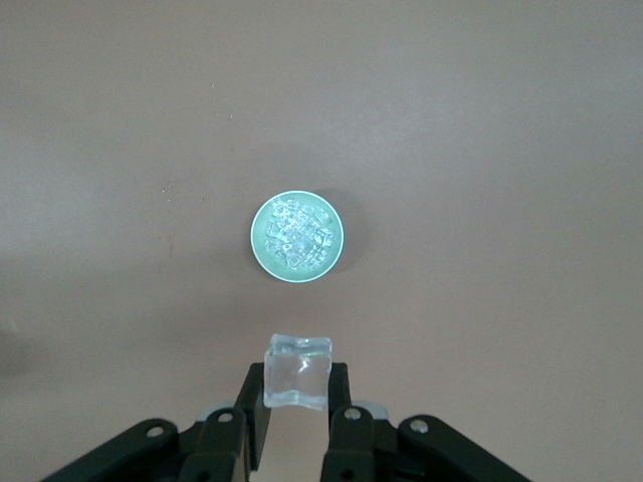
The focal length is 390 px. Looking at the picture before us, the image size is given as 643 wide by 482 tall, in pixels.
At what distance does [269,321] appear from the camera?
0.639 metres

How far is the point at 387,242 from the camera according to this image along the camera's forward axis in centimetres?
62.1

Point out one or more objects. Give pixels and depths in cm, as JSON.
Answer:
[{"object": "bowl", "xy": [297, 237], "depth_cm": 59.4}]

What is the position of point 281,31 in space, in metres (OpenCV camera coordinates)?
(-0.062, -0.313, 0.573)

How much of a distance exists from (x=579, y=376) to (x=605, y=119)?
0.422 m

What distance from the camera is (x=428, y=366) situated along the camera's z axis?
65.3cm

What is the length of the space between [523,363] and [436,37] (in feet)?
1.782

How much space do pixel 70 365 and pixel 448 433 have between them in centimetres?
72.9

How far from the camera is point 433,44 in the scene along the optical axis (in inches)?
22.71

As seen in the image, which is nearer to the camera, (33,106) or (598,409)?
(33,106)

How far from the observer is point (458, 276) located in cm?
63.0

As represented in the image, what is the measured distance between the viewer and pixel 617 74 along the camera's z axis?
0.584 metres

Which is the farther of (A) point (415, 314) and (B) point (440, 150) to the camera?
(A) point (415, 314)

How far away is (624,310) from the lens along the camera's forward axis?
25.19 inches

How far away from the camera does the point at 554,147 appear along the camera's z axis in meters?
0.600

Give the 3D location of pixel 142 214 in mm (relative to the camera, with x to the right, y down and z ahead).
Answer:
(-287, -45, 612)

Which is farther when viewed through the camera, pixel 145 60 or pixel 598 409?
pixel 598 409

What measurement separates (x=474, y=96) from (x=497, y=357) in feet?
1.398
